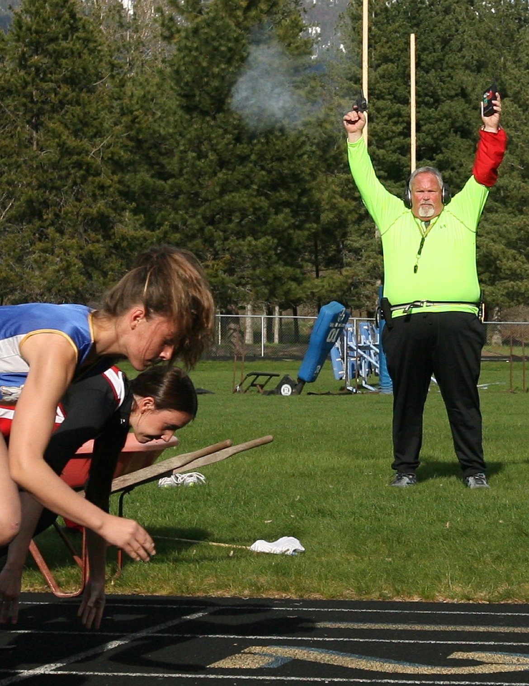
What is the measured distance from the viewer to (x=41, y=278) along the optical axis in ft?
152

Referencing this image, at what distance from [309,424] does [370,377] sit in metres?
18.3

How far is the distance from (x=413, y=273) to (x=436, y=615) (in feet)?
13.1

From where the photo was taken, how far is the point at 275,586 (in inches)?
246

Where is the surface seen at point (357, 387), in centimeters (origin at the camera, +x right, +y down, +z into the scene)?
(226, 109, 2936)

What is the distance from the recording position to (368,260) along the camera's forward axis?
58.6m

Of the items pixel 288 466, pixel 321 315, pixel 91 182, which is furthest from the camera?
pixel 91 182

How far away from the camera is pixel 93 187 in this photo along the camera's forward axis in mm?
47688

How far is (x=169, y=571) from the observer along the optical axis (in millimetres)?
6504

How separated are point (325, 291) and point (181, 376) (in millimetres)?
47492

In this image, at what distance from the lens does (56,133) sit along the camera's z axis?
47.3 metres

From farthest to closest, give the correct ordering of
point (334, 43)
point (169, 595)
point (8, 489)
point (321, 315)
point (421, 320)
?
1. point (334, 43)
2. point (321, 315)
3. point (421, 320)
4. point (169, 595)
5. point (8, 489)

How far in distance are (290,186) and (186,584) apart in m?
45.0

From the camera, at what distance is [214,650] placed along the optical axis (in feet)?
16.0

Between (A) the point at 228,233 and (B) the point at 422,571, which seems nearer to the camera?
(B) the point at 422,571

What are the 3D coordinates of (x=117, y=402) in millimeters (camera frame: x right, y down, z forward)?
(-579, 233, 4750)

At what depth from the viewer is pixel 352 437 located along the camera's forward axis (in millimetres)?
14586

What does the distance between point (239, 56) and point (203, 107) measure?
99.3 inches

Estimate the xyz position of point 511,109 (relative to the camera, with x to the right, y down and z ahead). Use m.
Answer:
(11.79, -11.15, 57.72)

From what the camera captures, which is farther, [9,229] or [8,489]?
[9,229]

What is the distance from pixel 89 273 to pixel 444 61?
2514 centimetres

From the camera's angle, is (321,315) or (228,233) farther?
(228,233)

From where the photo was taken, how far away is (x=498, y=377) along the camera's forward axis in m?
35.6
